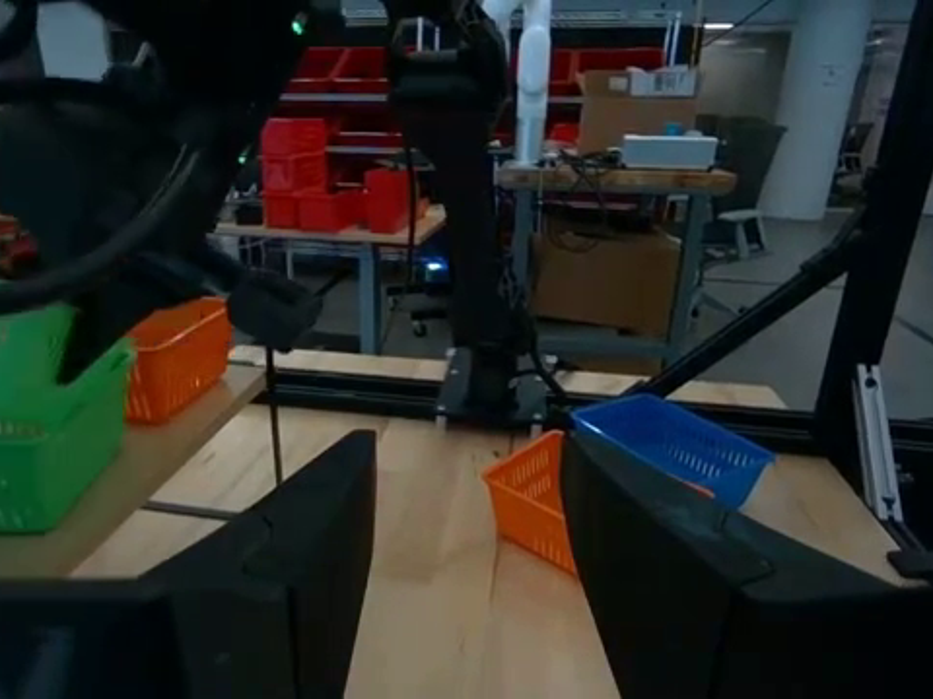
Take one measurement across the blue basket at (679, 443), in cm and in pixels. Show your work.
Actual span ≈ 16.0 cm
Opposite edges: (604, 403), (755, 482)
Span in pixels = √((755 − 604)² + (482 − 403)²) = 170 px
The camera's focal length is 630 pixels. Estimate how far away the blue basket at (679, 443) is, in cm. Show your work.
Depth = focal length × actual span / span in pixels = 630 × 16.0 / 170 = 59.3 cm
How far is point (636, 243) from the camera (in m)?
2.473
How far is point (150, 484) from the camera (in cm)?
35.8
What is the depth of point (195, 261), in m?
0.273
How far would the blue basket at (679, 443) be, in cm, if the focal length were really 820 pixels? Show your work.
Depth = focal length × actual span / span in pixels = 820 × 16.0 / 170 = 77.2 cm
